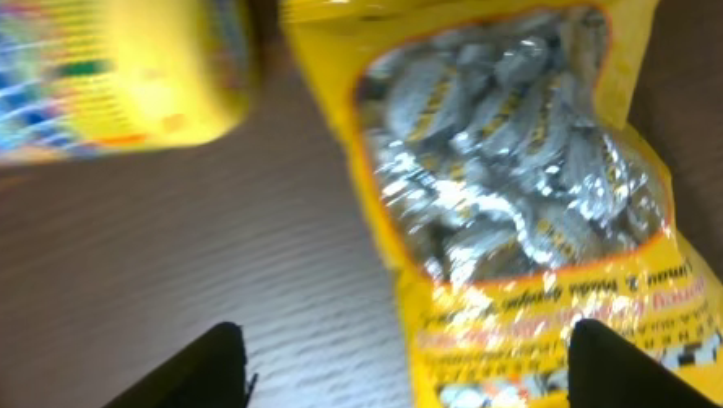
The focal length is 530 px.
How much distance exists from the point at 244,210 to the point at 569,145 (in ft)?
0.36

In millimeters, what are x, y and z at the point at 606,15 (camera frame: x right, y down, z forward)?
(65, -50, 131)

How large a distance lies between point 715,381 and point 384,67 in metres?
0.14

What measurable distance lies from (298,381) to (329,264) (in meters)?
0.05

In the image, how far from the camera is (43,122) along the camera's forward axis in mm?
134

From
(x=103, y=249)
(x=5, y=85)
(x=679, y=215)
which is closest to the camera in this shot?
(x=5, y=85)

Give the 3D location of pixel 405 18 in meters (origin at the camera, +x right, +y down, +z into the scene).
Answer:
(0.013, -0.052, 0.144)

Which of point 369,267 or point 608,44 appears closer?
point 608,44

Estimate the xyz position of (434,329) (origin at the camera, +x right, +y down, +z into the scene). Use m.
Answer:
(0.023, 0.038, 0.163)

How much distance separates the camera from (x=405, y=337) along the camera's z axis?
0.18 meters

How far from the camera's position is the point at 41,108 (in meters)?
0.13

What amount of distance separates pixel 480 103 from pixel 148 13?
87mm

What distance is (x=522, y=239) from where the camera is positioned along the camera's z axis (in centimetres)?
15.0

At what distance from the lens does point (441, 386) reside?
0.570 feet

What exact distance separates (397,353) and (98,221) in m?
0.12

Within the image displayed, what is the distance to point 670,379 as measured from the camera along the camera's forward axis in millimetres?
69

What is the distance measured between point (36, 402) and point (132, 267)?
6.8 cm

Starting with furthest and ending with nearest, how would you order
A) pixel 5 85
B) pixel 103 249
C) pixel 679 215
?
pixel 103 249 → pixel 679 215 → pixel 5 85

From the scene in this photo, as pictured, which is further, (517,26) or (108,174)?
(108,174)

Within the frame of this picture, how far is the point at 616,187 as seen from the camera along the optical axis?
0.14 m

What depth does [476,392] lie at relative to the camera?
0.17 meters

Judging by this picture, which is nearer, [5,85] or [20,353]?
[5,85]

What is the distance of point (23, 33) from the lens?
0.411 feet
